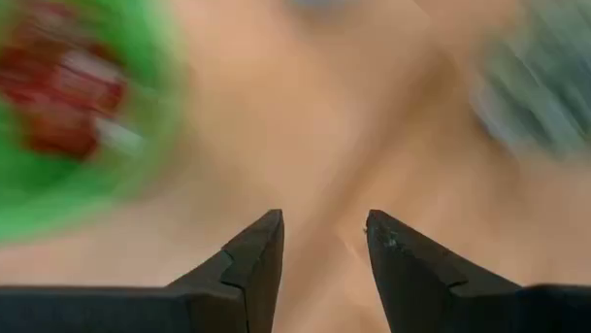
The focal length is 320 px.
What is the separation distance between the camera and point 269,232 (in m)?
0.084

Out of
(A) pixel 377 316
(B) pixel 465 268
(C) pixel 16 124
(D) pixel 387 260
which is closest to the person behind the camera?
(B) pixel 465 268

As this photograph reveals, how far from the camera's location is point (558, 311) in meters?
0.036

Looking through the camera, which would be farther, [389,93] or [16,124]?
[389,93]

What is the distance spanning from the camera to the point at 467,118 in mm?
342

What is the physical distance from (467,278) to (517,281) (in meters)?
0.369

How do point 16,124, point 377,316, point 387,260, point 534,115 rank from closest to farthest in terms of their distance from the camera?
1. point 387,260
2. point 16,124
3. point 534,115
4. point 377,316

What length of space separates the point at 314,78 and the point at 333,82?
1.9 centimetres

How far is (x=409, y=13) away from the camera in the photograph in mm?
336

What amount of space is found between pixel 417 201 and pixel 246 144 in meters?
0.185

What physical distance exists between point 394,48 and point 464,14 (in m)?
0.098

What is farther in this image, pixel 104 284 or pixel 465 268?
pixel 104 284

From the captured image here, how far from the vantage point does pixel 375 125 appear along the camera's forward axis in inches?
12.66

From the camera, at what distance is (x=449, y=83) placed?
13.39 inches

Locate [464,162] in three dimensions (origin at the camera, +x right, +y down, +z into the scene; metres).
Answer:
(0.184, -0.004, 0.338)

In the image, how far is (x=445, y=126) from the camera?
33.6 centimetres

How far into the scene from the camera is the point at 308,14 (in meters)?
0.315

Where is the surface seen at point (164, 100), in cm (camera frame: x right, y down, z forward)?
(-11.7, -5.9, 28.2)

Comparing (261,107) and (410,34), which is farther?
(410,34)

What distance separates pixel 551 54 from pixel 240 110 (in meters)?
0.262

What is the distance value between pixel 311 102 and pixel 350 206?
4.33 inches

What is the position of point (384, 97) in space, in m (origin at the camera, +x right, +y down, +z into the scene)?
(0.093, -0.071, 0.325)

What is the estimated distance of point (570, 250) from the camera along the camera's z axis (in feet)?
1.169
